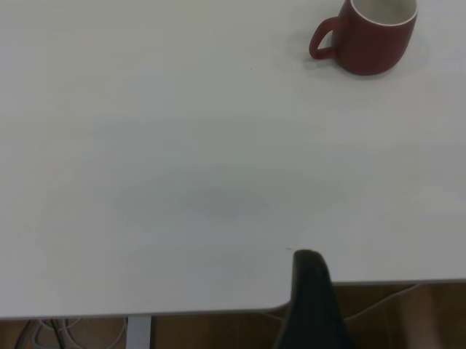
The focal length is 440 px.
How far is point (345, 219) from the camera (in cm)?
48.8
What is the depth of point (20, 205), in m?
0.491
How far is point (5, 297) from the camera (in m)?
0.450
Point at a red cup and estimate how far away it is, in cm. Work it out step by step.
Position in the image: (373, 29)
Endpoints: (312, 37), (410, 37)
Size in pixels = 410 - 312 = 98 px
Real size ≈ 11.0 cm
Distance from the camera = focal length * real size / size in pixels = 440 * 11.0 / 98 = 49.4 cm
